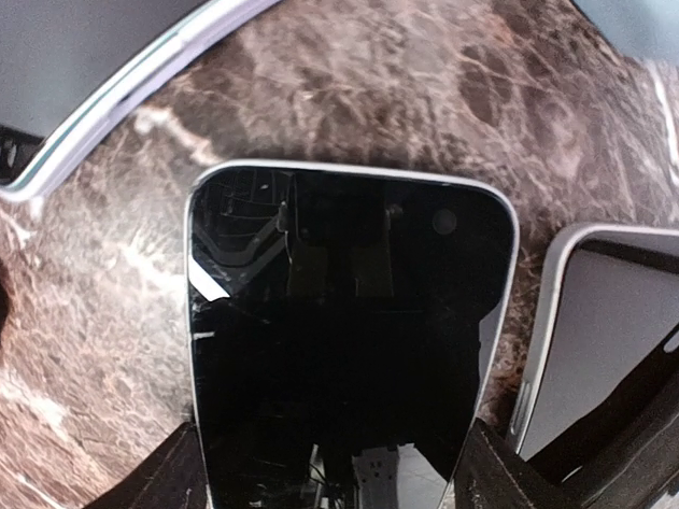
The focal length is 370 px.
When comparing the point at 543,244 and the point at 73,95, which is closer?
the point at 73,95

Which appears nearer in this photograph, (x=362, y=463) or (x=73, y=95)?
(x=73, y=95)

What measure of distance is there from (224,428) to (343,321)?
0.144 ft

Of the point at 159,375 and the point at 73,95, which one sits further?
the point at 159,375

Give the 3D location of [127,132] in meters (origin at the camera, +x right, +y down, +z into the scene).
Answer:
(-0.051, -0.030, 0.076)

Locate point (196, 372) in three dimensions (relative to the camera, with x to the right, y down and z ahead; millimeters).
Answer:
(-35, 29, 83)

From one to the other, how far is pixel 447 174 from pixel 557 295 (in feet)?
0.133

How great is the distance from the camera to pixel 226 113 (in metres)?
0.076

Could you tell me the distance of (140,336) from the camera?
0.087 metres

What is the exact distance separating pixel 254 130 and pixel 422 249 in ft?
0.148

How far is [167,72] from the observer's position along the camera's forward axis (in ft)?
0.218

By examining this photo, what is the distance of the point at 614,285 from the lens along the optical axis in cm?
8.0

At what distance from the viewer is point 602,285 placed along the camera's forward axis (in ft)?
0.261

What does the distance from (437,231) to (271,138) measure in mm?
42

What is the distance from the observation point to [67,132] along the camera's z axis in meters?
0.063

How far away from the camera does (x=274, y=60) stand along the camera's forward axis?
7.4 centimetres

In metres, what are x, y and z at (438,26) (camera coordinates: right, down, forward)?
(0.023, -0.053, 0.073)

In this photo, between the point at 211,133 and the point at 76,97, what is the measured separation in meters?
0.033

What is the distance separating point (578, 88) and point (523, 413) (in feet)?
0.294

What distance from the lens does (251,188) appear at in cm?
7.5

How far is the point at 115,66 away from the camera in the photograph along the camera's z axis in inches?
2.37
